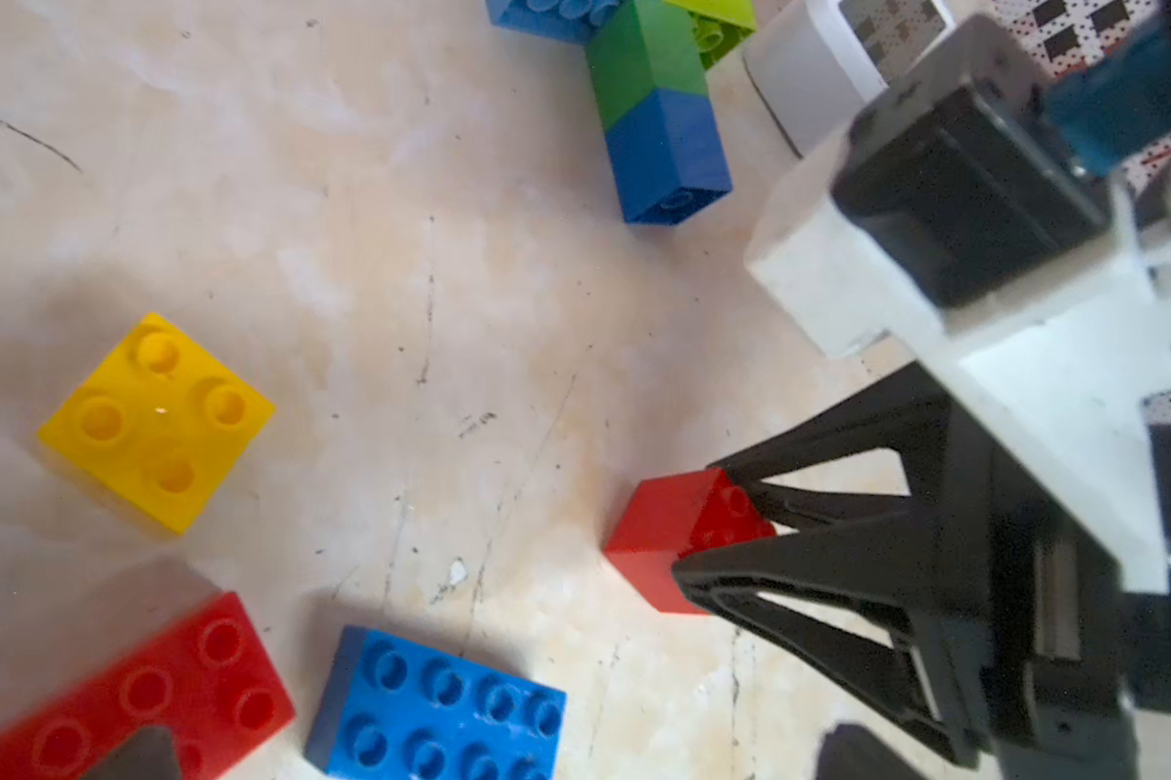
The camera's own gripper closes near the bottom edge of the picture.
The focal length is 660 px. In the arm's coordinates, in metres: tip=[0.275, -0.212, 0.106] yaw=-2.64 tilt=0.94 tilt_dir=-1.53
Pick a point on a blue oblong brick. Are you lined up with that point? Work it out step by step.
Blue oblong brick: pixel (439, 720)
Going straight down, the gripper lands at: (322, 713)
Error right in the picture ≈ 0.029 m
Error up in the picture ≈ -0.002 m
Picture right, in the arm's axes = (cos(yaw), sin(yaw)) = (cos(-2.64), sin(-2.64)) = (-0.877, -0.481)
Picture up, in the arm's axes = (-sin(yaw), cos(yaw)) = (0.481, -0.877)
Move = error right × picture right + error up × picture up = 0.029 × (-0.877, -0.481) + (-0.002) × (0.481, -0.877) = (-0.026, -0.012) m
New position = tip + move = (0.275, -0.212) + (-0.026, -0.012) = (0.249, -0.224) m
Length of the move = √((-0.026)² + (-0.012)²) = 0.029 m
Lined up (within 0.02 m)? 0.029 ≥ 0.02, so no
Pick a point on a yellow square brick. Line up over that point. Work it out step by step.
Yellow square brick: pixel (158, 420)
Going straight down, the gripper lands at: (322, 713)
Error right in the picture ≈ -0.048 m
Error up in the picture ≈ 0.055 m
Picture right, in the arm's axes = (cos(yaw), sin(yaw)) = (cos(-2.64), sin(-2.64)) = (-0.877, -0.481)
Picture up, in the arm's axes = (-sin(yaw), cos(yaw)) = (0.481, -0.877)
Move = error right × picture right + error up × picture up = -0.048 × (-0.877, -0.481) + 0.055 × (0.481, -0.877) = (0.069, -0.025) m
New position = tip + move = (0.275, -0.212) + (0.069, -0.025) = (0.344, -0.237) m
Length of the move = √(0.069² + (-0.025)²) = 0.073 m
Already lined up (within 0.02 m)? 0.073 ≥ 0.02, so no
